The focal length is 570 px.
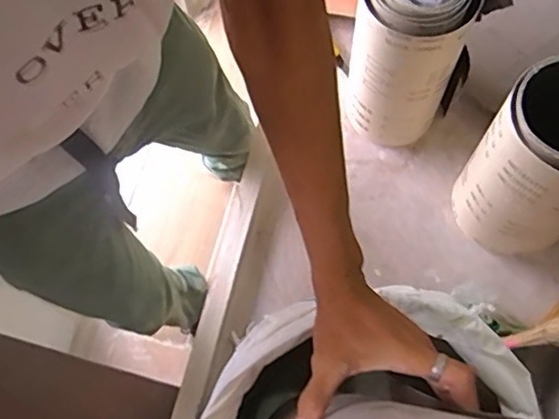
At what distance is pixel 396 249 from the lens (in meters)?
0.987

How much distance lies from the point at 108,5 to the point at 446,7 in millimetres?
638

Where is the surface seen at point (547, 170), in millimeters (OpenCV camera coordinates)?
(341, -48, 715)

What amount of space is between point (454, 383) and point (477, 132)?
2.505ft

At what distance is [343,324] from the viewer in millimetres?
424

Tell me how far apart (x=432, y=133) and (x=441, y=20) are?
1.045 ft

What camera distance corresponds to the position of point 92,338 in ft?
4.328

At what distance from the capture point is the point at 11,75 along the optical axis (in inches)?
11.15

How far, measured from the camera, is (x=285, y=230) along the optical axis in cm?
100.2

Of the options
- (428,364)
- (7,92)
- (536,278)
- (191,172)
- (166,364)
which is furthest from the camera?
(191,172)

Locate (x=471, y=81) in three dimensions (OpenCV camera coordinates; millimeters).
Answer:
(358, -236, 1061)

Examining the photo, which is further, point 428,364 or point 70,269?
point 70,269

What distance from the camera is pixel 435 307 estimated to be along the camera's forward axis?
52.9 centimetres

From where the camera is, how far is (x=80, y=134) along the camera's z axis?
518mm

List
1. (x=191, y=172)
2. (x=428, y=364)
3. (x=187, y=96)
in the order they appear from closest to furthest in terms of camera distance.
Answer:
(x=428, y=364) → (x=187, y=96) → (x=191, y=172)

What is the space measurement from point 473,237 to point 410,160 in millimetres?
181

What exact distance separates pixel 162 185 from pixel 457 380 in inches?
45.13

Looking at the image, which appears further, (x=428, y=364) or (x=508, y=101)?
(x=508, y=101)

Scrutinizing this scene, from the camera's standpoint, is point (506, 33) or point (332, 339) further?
point (506, 33)

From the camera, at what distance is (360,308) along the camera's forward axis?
0.433 meters

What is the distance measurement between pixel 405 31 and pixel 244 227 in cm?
40.7

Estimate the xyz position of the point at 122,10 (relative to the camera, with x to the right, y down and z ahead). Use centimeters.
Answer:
(-8.1, -10.3, 30.5)

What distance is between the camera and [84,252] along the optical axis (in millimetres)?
698
